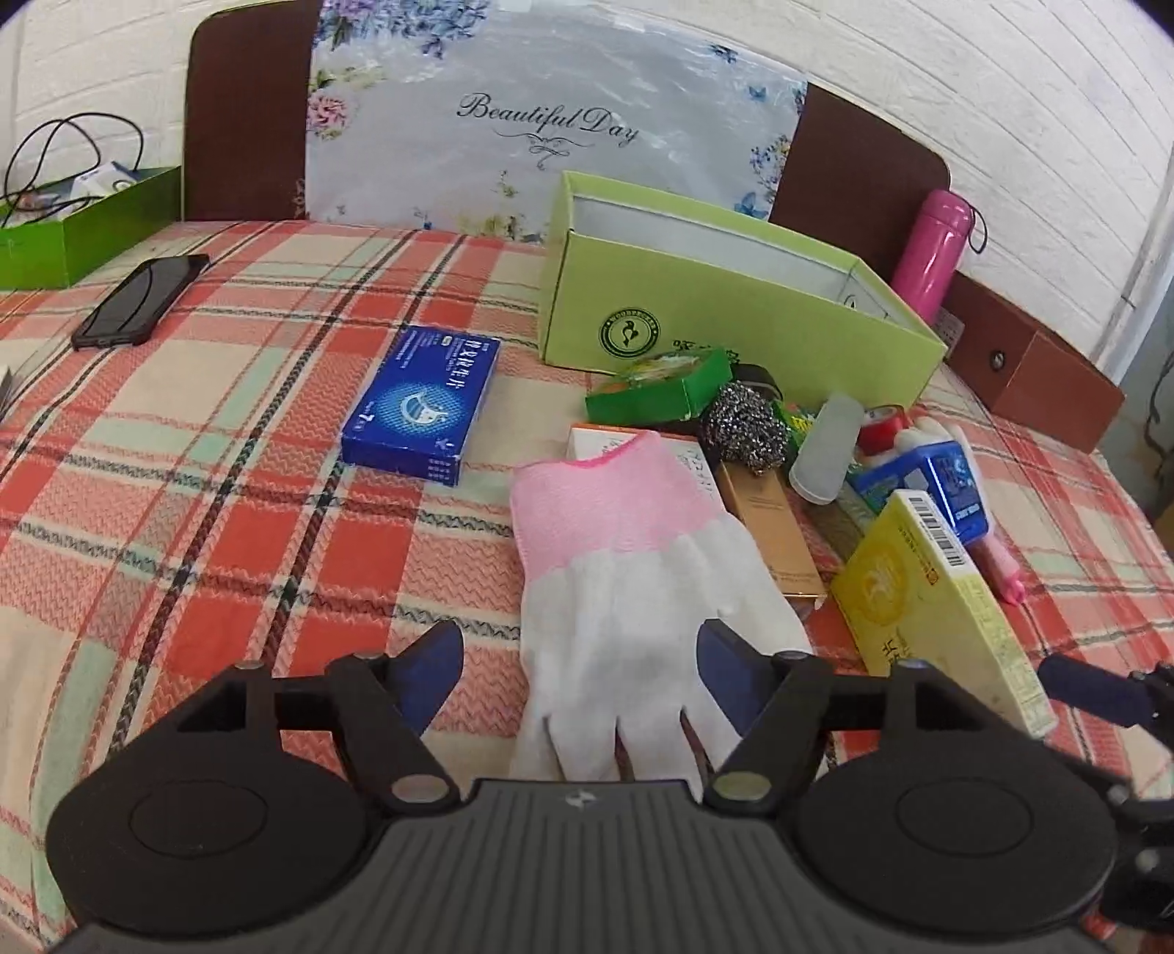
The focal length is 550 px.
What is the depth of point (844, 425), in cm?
30.4
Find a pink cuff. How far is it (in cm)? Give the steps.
Position in the image: (629, 498)
Edges: (513, 530), (694, 478)
Size in the image = √((694 - 513)² + (530 - 478)²) = 188 px
Actual size ≈ 7.5 cm
Distance from the camera = focal length × actual size / size in the image = 550 × 7.5 / 188 = 21.9 cm
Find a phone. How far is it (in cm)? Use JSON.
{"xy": [132, 310], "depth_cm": 27.9}
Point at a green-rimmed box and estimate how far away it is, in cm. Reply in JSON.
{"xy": [646, 269], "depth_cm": 28.0}
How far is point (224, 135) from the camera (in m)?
0.394
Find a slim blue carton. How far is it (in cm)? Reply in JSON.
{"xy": [409, 425], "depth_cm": 23.7}
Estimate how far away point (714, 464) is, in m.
0.261
